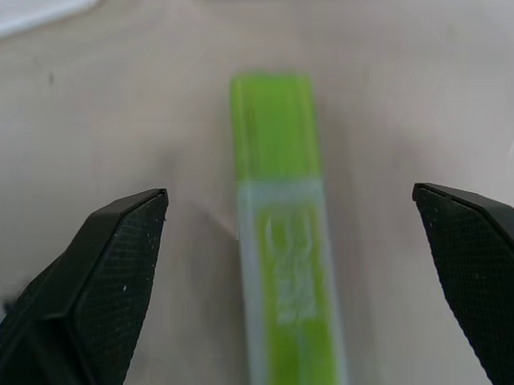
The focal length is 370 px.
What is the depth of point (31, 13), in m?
0.121
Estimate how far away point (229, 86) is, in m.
0.123
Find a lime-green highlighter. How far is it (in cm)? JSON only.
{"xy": [296, 346], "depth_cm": 9.5}
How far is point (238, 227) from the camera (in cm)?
11.4
